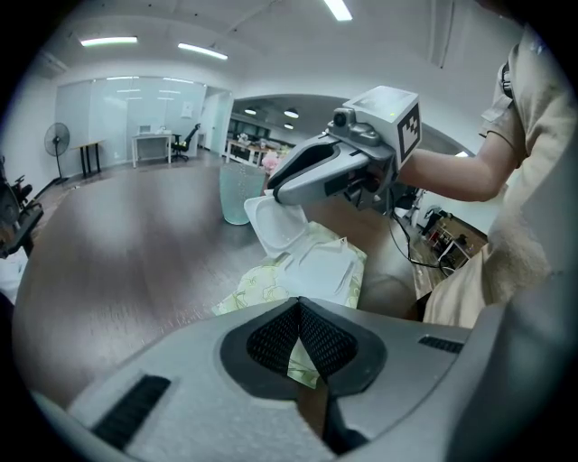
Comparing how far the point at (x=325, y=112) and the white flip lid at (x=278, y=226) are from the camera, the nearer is the white flip lid at (x=278, y=226).
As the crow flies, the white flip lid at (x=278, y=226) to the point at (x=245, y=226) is 13.0 centimetres.
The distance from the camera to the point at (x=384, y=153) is 11.0 centimetres.
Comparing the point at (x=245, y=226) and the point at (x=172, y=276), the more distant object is the point at (x=245, y=226).
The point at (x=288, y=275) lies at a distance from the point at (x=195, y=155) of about 534.3 centimetres.
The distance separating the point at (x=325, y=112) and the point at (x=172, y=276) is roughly 507.3 centimetres.
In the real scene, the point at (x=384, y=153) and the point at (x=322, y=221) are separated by 26.5 centimetres, point to point.
